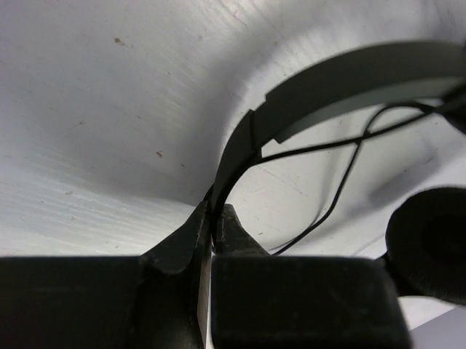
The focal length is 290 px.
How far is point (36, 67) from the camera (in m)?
0.089
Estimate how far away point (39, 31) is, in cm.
8.3
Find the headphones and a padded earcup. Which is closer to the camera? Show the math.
Headphones: pixel (395, 74), depth ≈ 8.5 cm
Padded earcup: pixel (426, 230), depth ≈ 17.5 cm
Compare the depths: 8.5 < 17.5
Answer: headphones
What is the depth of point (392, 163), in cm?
17.8
